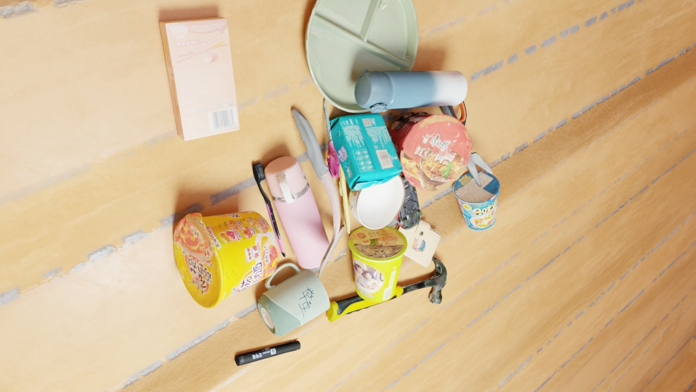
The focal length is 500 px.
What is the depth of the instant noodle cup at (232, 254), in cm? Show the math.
Edge pixels: (174, 258), (278, 258)
Physical span across the view ~ 15.6 cm
Span in the image = 278 - 174 = 104 px
Distance from the camera = focal length * physical span / span in the image = 500 * 15.6 / 104 = 75.0 cm
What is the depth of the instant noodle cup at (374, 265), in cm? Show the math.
Edge pixels: (378, 229), (378, 302)
Physical span across the view ~ 14.3 cm
Span in the image = 302 - 229 = 73 px
Distance from the camera = focal length * physical span / span in the image = 500 * 14.3 / 73 = 97.9 cm
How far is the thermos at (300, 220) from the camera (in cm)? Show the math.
Edge pixels: (274, 159), (318, 268)
Physical span across the view ~ 19.5 cm
Span in the image = sqrt((318 - 274)**2 + (268 - 159)**2) = 118 px
Distance from the camera = focal length * physical span / span in the image = 500 * 19.5 / 118 = 82.6 cm
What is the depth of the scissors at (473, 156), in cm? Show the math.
Edge pixels: (448, 105), (485, 186)
Physical span across the view ~ 18.1 cm
Span in the image = sqrt((485 - 448)**2 + (186 - 105)**2) = 89 px
Distance from the camera = focal length * physical span / span in the image = 500 * 18.1 / 89 = 101.7 cm
